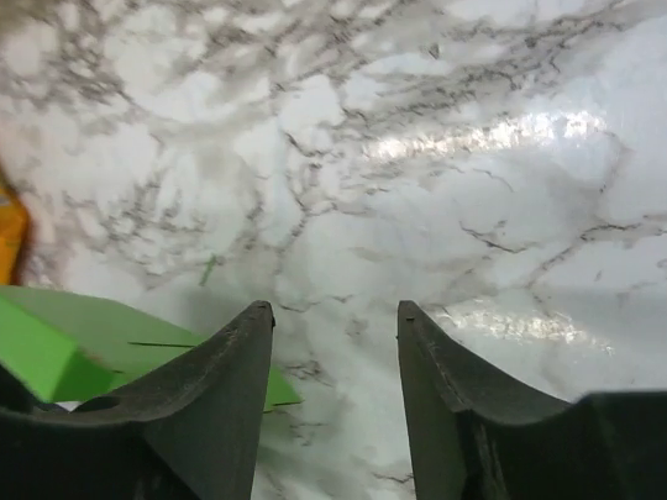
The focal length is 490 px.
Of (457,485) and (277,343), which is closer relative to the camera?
(457,485)

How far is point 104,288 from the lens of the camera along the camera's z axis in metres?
0.418

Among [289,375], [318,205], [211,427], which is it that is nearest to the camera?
[211,427]

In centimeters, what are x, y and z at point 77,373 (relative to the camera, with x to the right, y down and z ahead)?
(-9.4, 4.5, 18.1)

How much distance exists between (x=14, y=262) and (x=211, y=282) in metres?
0.335

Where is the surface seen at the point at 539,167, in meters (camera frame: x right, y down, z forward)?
(0.082, -0.033, 0.189)

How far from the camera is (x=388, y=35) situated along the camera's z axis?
0.221 meters

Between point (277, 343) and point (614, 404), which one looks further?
point (277, 343)

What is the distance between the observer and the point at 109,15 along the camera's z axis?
0.358 meters

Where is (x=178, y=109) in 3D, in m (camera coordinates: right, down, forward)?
(-0.102, -0.093, 0.323)

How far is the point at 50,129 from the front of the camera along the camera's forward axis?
0.440m

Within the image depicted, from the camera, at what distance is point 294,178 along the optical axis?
26.9 cm

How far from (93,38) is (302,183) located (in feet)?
0.777

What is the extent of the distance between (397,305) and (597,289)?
9.1 centimetres

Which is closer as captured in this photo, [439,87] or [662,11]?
[662,11]

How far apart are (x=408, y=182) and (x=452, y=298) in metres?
0.057

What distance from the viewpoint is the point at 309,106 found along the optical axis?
0.838 ft

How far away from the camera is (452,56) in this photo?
20.4 cm

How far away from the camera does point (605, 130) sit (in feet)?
0.565

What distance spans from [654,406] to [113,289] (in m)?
0.429

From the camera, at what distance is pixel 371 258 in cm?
24.5

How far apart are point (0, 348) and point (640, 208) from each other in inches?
10.43

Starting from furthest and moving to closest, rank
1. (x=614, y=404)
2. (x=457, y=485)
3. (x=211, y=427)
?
(x=211, y=427) > (x=457, y=485) > (x=614, y=404)
